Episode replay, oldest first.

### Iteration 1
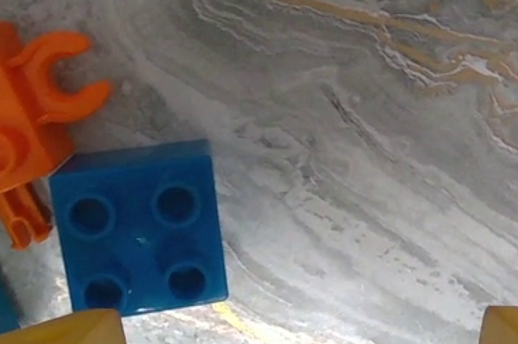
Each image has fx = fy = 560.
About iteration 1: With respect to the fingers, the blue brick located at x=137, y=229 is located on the left.

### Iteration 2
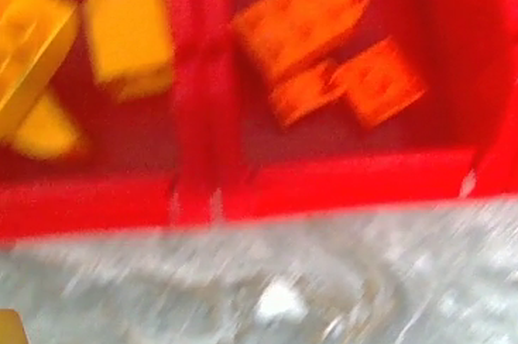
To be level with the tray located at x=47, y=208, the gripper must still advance 4 in.
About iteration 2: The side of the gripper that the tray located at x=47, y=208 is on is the left.
